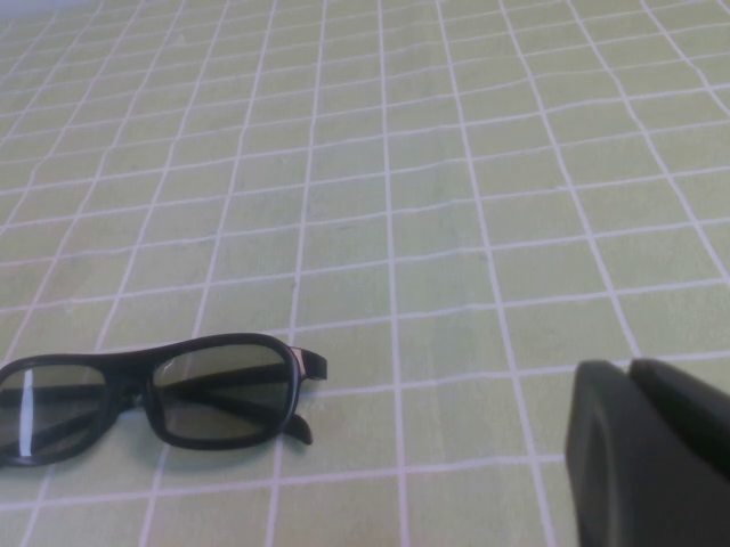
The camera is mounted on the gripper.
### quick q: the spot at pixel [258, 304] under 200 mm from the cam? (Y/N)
N

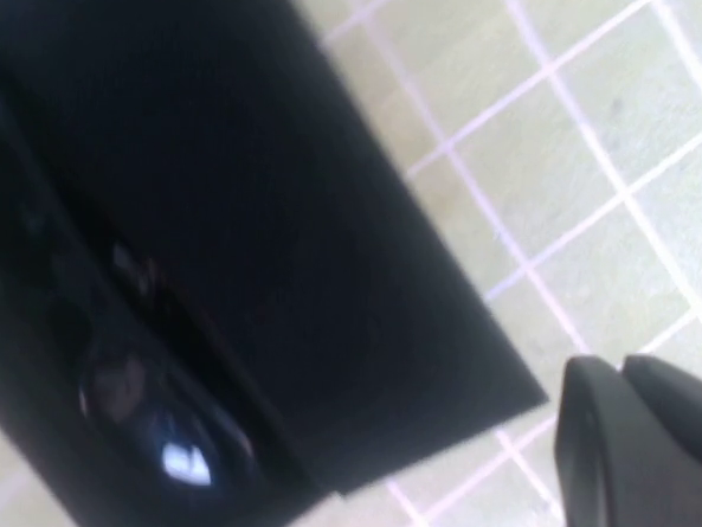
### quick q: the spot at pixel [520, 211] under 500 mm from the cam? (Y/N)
Y

